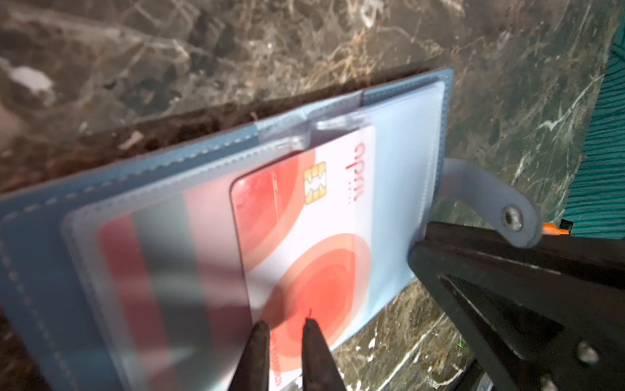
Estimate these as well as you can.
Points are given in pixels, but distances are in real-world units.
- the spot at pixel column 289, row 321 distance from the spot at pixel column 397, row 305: 0.097m
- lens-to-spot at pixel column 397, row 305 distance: 0.184m
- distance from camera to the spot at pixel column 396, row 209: 0.132m
